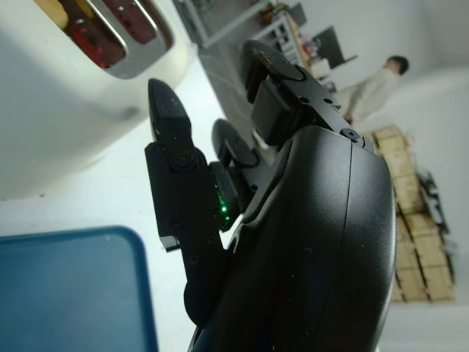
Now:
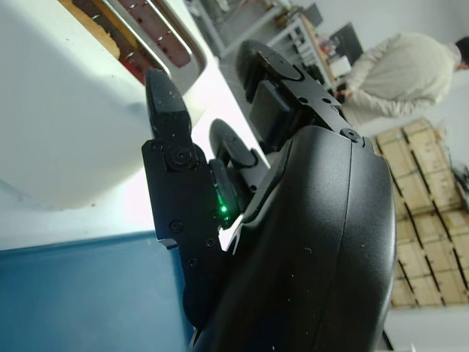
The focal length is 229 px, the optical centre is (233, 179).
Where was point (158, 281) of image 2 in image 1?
[116, 281]
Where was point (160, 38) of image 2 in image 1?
[121, 8]
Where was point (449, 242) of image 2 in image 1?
[411, 242]
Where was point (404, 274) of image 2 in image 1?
hidden
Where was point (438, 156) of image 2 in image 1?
[405, 162]
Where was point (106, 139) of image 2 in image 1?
[44, 119]
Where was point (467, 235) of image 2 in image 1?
[428, 236]
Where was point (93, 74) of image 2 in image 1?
[22, 37]
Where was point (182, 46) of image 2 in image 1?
[147, 20]
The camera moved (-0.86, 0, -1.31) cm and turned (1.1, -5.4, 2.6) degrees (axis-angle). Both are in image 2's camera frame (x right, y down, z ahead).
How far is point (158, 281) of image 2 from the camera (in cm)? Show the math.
In image 1: (116, 281)
Lens distortion: small
Without the rotation = (116, 281) rotated by (-1.1, 5.4, -2.6) degrees = (146, 287)
Disparity in x = 146 - 158 = -12 px
Pixels from centre = 146 - 233 = -87 px
Depth = (focal length * move right - pixels from centre * move ahead) / disparity = (229 * (-0.86) - (-87) * (-1.31)) / (-12) = (-196.94 - 113.97) / (-12) = -310.91 / (-12) = 25.9 cm
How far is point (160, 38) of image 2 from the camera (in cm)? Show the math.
In image 1: (121, 8)
Lens distortion: small
Without the rotation = (121, 8) rotated by (-1.1, 5.4, -2.6) degrees = (141, 26)
Disparity in x = 141 - 160 = -19 px
Pixels from centre = 141 - 233 = -92 px
Depth = (focal length * move right - pixels from centre * move ahead) / disparity = (229 * (-0.86) - (-92) * (-1.31)) / (-19) = (-196.94 - 120.52) / (-19) = -317.46 / (-19) = 16.7 cm
